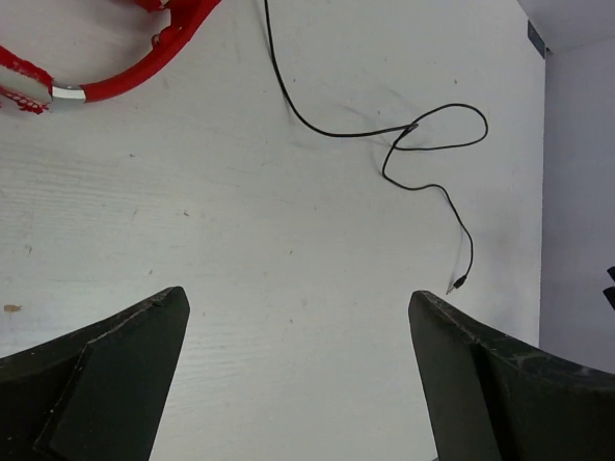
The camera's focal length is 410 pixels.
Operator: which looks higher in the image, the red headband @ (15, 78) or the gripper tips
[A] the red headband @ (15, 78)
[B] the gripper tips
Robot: A
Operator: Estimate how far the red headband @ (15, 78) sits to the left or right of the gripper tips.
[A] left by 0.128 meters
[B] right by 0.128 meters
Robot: A
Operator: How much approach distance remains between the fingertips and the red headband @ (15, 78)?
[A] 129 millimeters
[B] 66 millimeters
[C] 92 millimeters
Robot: C
